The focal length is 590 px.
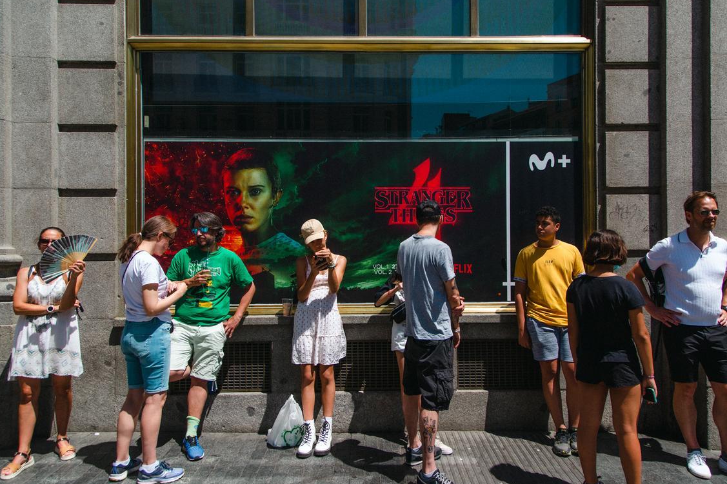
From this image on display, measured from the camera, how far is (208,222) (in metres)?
5.36

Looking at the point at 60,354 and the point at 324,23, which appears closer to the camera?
the point at 60,354

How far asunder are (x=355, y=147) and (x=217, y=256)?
1.84m

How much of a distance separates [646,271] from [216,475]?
13.2ft

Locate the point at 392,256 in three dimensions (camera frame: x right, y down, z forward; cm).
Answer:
(31, 16, 624)

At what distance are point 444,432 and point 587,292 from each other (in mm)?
2494

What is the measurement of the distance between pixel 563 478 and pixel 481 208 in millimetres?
2724

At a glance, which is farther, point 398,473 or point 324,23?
point 324,23

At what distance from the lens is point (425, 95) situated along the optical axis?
6255 millimetres

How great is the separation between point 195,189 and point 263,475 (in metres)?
2.96

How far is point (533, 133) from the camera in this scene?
6.20m

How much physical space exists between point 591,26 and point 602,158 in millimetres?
1370

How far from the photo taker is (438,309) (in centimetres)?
447

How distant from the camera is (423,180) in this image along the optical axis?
6.23 metres

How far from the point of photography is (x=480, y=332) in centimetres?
594

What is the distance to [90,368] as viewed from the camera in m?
5.85

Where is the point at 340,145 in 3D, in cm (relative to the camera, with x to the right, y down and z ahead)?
(-24, -101, 623)

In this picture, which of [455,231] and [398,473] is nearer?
[398,473]

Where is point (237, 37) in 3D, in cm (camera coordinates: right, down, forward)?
(-131, -213, 617)

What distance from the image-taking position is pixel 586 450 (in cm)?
417

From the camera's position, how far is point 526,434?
579 centimetres
